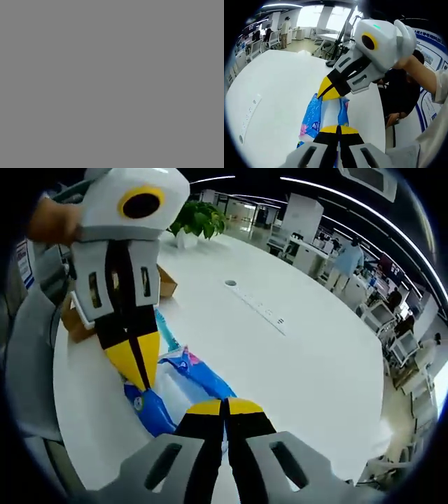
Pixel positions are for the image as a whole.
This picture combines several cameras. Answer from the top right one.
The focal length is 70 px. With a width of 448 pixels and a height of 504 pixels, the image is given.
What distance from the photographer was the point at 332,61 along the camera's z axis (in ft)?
1.549

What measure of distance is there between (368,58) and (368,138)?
0.879ft

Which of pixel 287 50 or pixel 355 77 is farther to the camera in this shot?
pixel 287 50

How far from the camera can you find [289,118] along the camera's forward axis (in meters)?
0.190

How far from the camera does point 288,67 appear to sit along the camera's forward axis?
33.9cm

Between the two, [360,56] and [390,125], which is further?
[390,125]

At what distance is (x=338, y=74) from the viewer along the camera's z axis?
0.415ft

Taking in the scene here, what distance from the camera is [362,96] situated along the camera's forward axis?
366 millimetres

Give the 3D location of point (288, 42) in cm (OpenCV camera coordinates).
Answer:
(-217.5, -210.5, 208.4)

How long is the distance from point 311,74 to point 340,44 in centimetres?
42.9

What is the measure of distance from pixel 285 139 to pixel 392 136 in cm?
183.6

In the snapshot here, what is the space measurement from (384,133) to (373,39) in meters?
0.361

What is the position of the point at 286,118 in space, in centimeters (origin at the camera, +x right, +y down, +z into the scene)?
(-17.4, 9.0, 18.5)

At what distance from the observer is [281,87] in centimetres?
25.0

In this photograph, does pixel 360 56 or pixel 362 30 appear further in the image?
pixel 360 56

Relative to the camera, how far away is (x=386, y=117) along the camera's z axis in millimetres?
542

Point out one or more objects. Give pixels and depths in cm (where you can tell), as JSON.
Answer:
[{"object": "blue soft pack", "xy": [329, 113]}, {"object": "white table", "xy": [280, 91], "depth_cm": 23.6}]

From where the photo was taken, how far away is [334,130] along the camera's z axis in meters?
0.086
